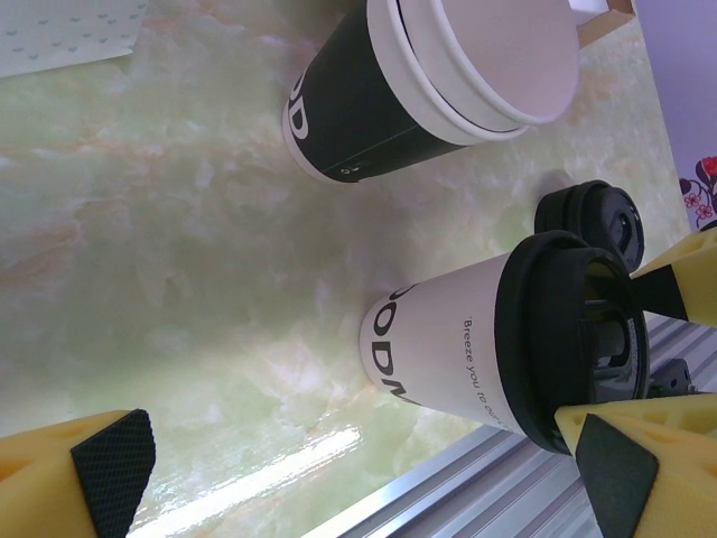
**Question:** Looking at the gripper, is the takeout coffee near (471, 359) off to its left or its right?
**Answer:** right

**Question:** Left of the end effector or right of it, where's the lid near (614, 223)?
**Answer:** right

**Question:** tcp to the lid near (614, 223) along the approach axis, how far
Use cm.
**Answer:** 25.4 centimeters

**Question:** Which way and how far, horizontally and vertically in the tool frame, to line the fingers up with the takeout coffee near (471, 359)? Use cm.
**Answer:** 4.1 centimeters right, 4.2 centimeters down

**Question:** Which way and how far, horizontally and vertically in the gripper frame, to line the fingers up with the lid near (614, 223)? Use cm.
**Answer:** 19.6 centimeters right, 6.5 centimeters down

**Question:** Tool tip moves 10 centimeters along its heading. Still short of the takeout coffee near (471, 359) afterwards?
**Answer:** no

